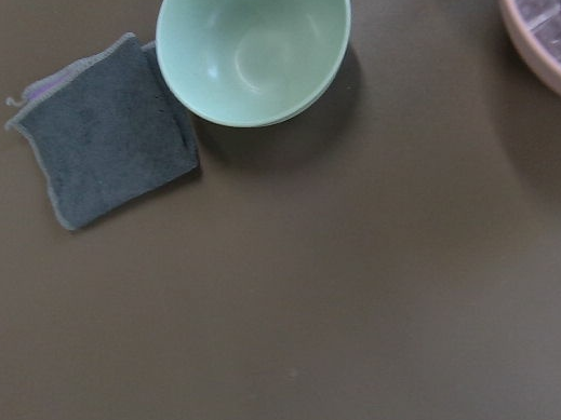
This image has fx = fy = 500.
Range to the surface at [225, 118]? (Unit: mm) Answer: It's about 348 millimetres away.
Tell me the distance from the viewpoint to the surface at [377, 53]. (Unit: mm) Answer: About 356 millimetres from the camera.
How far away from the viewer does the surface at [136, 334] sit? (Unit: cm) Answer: It's about 39 centimetres away.
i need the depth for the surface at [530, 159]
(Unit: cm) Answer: 33 centimetres.
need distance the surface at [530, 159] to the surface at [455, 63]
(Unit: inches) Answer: Looks like 3 inches.
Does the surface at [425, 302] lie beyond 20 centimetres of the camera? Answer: yes
